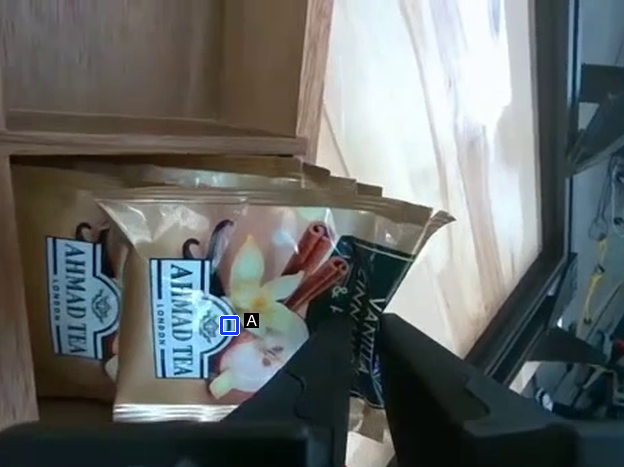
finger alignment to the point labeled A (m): 0.03 left, 0.01 up
